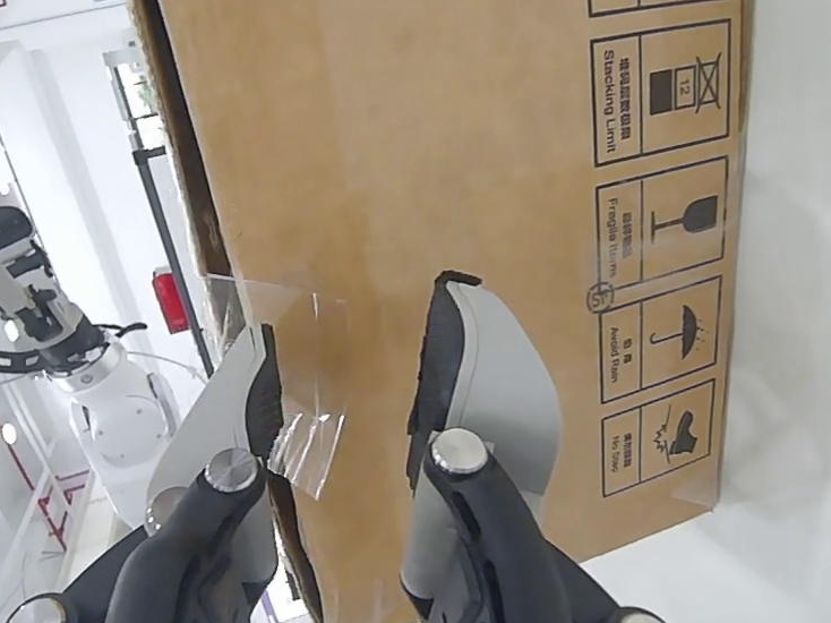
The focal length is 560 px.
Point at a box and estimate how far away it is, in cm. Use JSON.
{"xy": [435, 30], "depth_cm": 14.0}
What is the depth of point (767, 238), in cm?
17.1
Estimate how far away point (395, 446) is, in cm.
17.2
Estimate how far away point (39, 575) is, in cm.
537.2
